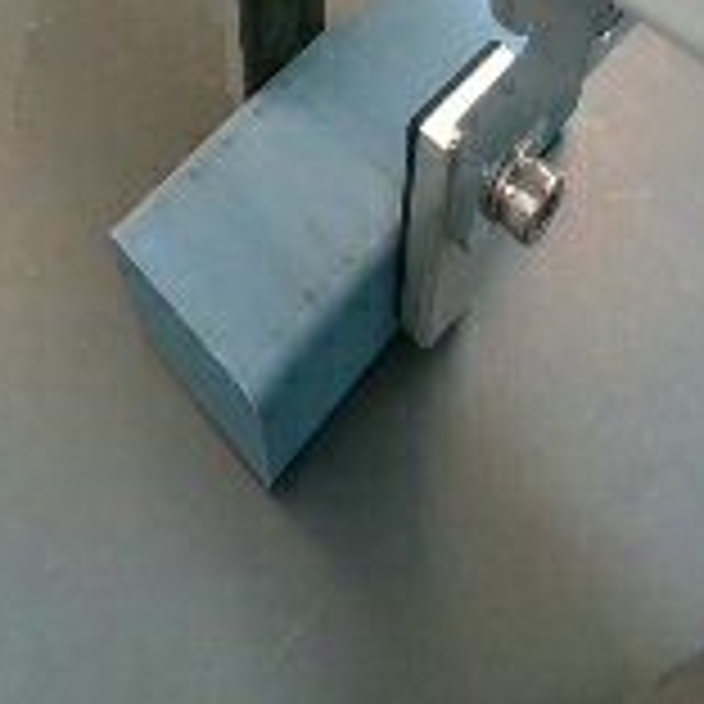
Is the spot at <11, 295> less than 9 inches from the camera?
Yes

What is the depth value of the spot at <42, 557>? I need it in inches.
It's roughly 5.0 inches from the lens.

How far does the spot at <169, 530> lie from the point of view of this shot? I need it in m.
It's roughly 0.130 meters from the lens.

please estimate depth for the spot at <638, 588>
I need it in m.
About 0.130 meters from the camera.

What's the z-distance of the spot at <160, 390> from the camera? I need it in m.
The camera is 0.141 meters from the spot at <160, 390>.

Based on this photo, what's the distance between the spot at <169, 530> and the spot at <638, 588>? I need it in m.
roughly 0.086 meters

